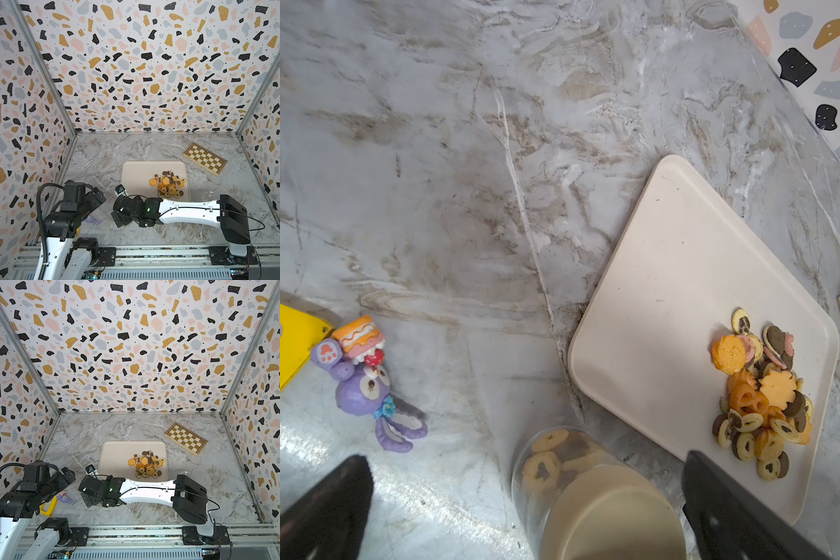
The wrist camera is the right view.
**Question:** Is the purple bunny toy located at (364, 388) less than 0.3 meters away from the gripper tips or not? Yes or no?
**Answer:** yes

